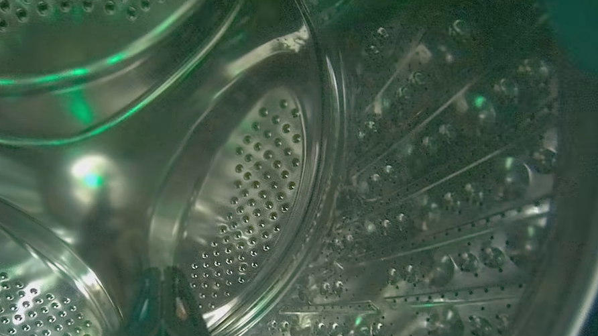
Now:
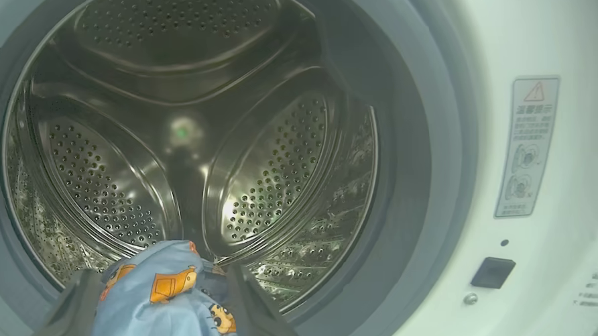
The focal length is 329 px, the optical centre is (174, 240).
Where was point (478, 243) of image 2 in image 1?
out of view
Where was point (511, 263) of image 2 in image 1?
out of view
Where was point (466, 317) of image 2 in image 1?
out of view
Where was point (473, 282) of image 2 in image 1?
out of view
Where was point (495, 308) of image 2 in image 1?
out of view
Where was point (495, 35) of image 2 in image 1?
out of view
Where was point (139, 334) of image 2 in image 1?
out of view
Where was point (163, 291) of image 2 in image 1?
out of view
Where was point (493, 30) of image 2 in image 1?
out of view
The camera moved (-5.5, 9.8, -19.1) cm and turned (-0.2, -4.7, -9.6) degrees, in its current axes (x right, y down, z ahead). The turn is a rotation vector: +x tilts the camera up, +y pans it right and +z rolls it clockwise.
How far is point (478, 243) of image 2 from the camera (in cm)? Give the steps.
Same point in image 1: out of view, so can't triangulate
Depth by eye ≈ 20.0 cm
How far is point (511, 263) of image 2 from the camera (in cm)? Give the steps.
Same point in image 1: out of view, so can't triangulate
Depth by eye ≈ 20.4 cm
